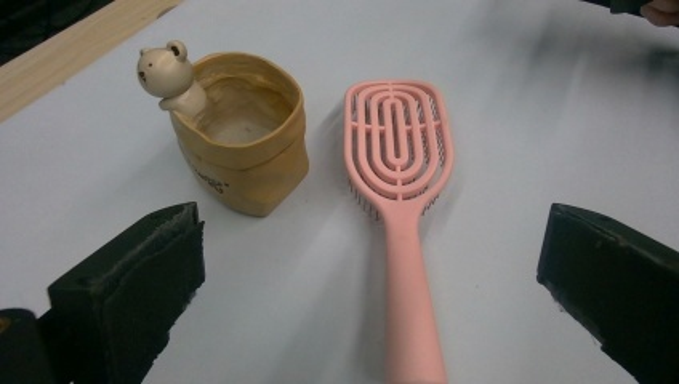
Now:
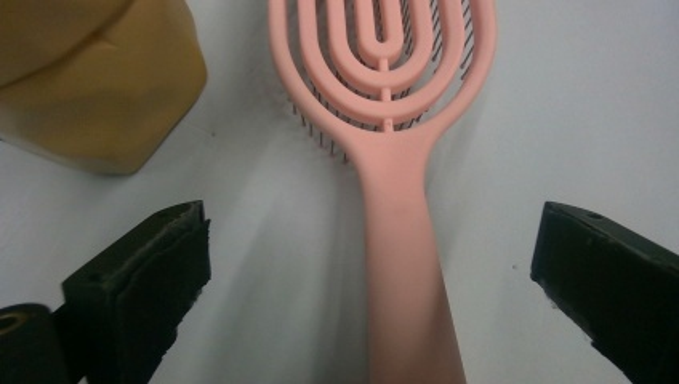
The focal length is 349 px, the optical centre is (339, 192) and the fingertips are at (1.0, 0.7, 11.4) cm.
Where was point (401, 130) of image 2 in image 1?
[406, 200]
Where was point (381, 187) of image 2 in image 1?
[394, 226]
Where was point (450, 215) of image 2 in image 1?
[437, 254]
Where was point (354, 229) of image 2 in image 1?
[380, 257]
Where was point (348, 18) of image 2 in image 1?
[381, 147]
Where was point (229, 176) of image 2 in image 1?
[312, 224]
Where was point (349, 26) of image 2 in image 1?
[382, 151]
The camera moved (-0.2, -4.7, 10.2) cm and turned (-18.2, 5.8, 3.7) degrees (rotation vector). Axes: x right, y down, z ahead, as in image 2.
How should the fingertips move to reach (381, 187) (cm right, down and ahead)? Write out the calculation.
Same point in image 1: (394, 226)
Lens distortion: small
With the camera's turn undone = (394, 226) rotated by (18.2, -5.8, -3.7) degrees = (357, 111)
Shift in y = 111 − 187 = -76 px
Pixels from centre = 111 − 192 = -81 px
Depth = (focal length × move down − pixels from centre × move ahead) / shift = (349 × (-4.7) − (-81) × 10.2) / (-76) = (-1640.3 − (-826.2)) / (-76) = -814.1 / (-76) = 10.7 cm
Right of the camera = (x − centre x) × depth / focal length = (381 − 339) × 10.7 / 349 = 1.3 cm
Down from the camera = (y − centre y) × depth / focal length = (187 − 192) × 10.7 / 349 = -0.2 cm
Offset = (right, down, depth) − fingertips = (1.3, -0.2, 10.7) − (1.0, 0.7, 11.4) = (0.3, -0.9, -0.7) cm
Between the fingers? maybe
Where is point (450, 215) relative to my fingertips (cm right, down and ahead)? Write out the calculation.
Same point in image 1: (437, 254)
Lens distortion: small
With the camera's turn undone = (437, 254) rotated by (18.2, -5.8, -3.7) degrees = (399, 137)
Shift in y = 137 − 215 = -78 px
Pixels from centre = 137 − 192 = -55 px
Depth = (focal length × move down − pixels from centre × move ahead) / shift = (349 × (-4.7) − (-55) × 10.2) / (-78) = (-1640.3 − (-561)) / (-78) = -1079.3 / (-78) = 13.8 cm
Right of the camera = (x − centre x) × depth / focal length = (450 − 339) × 13.8 / 349 = 4.4 cm
Down from the camera = (y − centre y) × depth / focal length = (215 − 192) × 13.8 / 349 = 0.9 cm
Offset = (right, down, depth) − fingertips = (4.4, 0.9, 13.8) − (1.0, 0.7, 11.4) = (3.4, 0.2, 2.4) cm
Between the fingers? no
